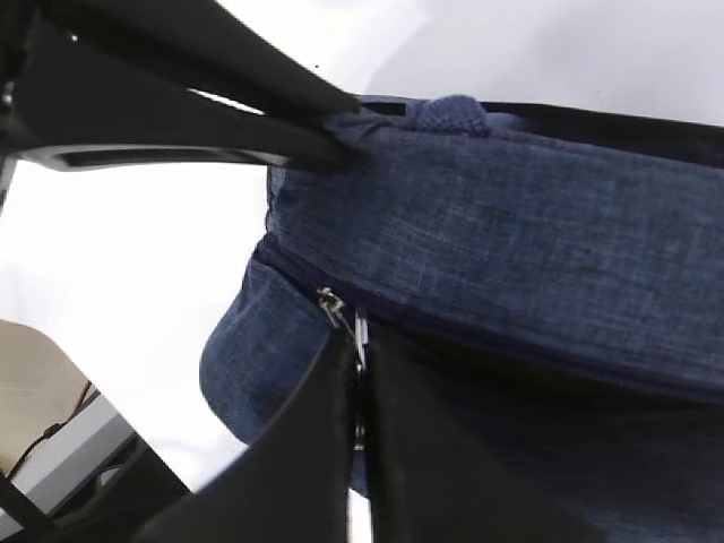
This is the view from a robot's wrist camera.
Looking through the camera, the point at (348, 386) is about 3.8 inches away.
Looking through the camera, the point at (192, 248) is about 15.7 inches away.
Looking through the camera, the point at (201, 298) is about 15.6 inches away.
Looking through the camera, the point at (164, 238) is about 15.8 inches away.
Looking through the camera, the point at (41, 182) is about 16.6 inches away.
